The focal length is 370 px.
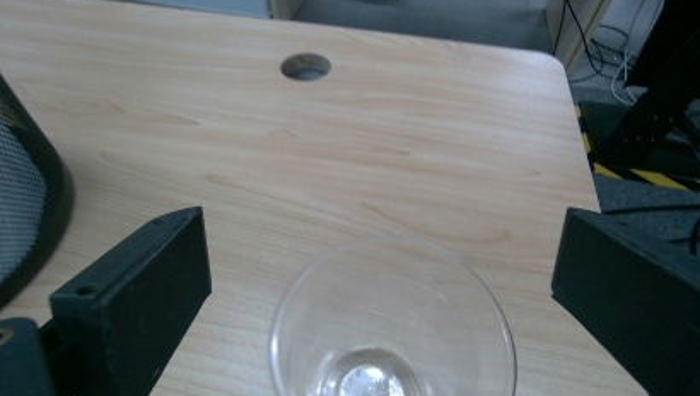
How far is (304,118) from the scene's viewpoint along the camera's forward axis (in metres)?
0.314

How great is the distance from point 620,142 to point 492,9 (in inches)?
36.88

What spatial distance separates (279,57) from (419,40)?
5.91 inches

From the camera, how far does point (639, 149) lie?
114.3 cm

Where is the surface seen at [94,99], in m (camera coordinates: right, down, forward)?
(-0.229, -0.088, 0.329)

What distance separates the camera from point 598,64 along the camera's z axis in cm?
144.7

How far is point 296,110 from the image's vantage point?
32.2cm

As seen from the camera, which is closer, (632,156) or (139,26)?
(139,26)

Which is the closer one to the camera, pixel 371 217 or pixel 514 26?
pixel 371 217

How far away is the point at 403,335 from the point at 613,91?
1.534 m

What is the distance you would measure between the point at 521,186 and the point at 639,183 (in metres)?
1.113

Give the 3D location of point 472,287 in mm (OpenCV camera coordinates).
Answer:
(71, 52, 217)

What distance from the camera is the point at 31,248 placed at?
222mm

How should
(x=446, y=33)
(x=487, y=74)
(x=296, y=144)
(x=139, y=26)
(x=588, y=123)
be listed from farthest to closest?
(x=446, y=33), (x=588, y=123), (x=139, y=26), (x=487, y=74), (x=296, y=144)

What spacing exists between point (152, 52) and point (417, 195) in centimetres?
31.4

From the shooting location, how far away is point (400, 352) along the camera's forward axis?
7.79 inches

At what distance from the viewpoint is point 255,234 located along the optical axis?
0.796 ft

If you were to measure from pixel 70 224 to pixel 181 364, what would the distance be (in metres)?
0.132

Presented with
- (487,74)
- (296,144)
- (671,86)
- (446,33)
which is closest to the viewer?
(296,144)

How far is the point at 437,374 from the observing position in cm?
19.0

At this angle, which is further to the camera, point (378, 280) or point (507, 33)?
point (507, 33)

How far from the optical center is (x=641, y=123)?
1108mm

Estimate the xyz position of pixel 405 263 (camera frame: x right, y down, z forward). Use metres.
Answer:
(0.034, 0.041, 0.230)
